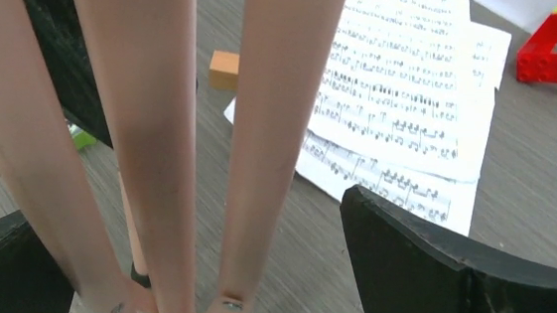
> does the gripper need to shift right to line up with the red block @ (x=554, y=65)
True or false?
true
> Still short of the red block @ (x=554, y=65) after the jaws advance 530 mm straight ahead? True or false?
false
> distance gripper fingertips→the wooden block @ (x=223, y=70), in mm?
246 mm
